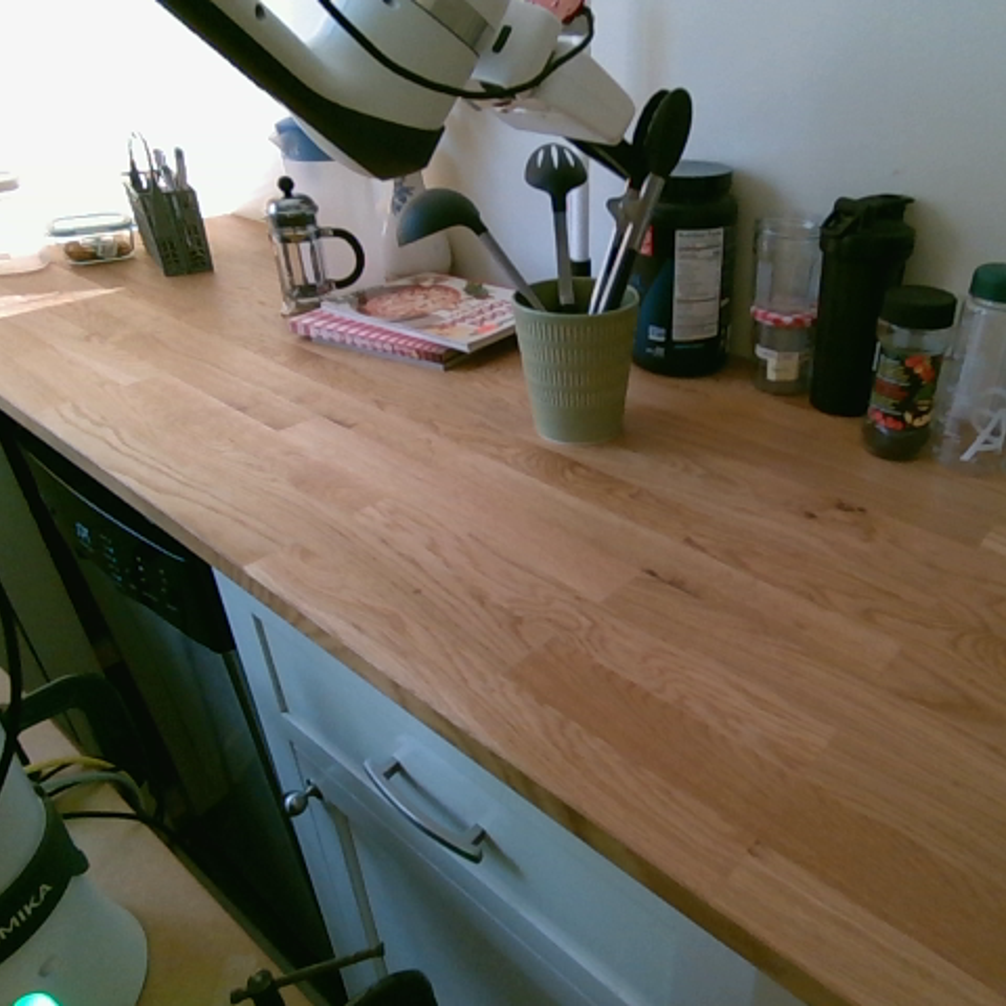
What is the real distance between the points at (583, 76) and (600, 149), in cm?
11.4
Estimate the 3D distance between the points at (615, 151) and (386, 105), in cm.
26.7
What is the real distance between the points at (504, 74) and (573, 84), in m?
0.052
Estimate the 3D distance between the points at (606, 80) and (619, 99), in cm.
1.7
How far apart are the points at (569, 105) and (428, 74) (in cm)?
12.7
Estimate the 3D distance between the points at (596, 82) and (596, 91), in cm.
0.6
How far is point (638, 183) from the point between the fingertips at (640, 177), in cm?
1.5
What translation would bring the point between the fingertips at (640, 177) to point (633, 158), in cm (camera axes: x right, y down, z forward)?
-0.6, -0.7, -2.8
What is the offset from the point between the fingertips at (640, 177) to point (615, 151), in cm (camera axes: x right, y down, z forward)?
-2.4, -0.5, -4.5
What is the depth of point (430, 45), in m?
0.532
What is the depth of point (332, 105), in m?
0.521
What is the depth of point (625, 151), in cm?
76.1
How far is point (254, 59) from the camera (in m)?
0.474
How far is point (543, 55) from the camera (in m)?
0.615
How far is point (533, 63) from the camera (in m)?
0.613
